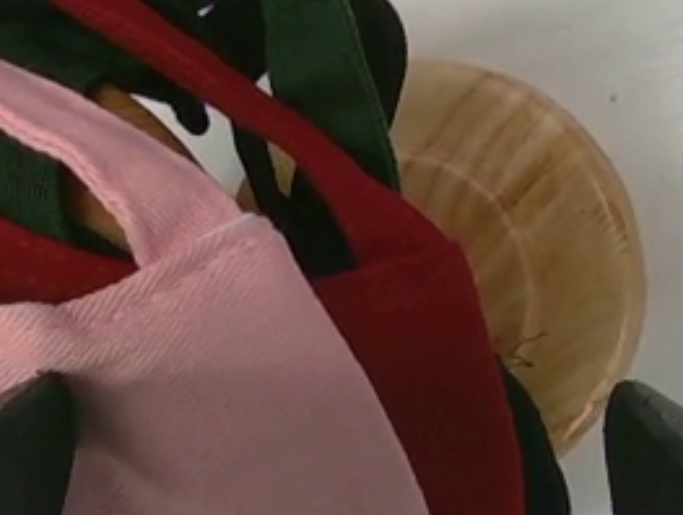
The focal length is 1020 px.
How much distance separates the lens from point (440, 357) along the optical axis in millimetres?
166

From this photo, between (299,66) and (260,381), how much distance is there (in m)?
0.057

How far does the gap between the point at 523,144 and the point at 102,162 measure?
214 millimetres

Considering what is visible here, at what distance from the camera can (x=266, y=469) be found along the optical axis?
0.145 m

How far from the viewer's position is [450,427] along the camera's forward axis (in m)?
0.167

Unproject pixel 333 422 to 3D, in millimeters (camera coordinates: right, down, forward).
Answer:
(-1, 24, 148)

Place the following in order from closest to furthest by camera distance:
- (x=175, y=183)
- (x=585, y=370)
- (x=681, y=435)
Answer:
(x=681, y=435) < (x=175, y=183) < (x=585, y=370)

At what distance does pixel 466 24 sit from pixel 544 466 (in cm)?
20.7

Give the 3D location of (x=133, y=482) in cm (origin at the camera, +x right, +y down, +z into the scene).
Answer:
(-2.9, 3.1, 14.0)

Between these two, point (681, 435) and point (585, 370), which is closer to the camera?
point (681, 435)

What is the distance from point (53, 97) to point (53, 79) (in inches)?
0.82

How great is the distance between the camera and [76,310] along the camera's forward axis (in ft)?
0.445

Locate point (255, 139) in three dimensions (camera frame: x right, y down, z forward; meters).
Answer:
(-0.014, -0.020, 0.171)

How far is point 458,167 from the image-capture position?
33.7cm

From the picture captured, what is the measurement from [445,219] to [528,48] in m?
0.067

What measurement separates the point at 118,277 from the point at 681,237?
23.7 centimetres

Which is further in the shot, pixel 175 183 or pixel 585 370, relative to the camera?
pixel 585 370

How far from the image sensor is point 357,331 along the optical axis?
16.0 centimetres

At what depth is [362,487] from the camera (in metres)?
0.152

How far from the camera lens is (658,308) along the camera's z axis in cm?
33.7

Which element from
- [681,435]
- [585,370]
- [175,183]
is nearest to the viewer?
[681,435]

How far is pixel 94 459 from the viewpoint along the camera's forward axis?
14.1 cm
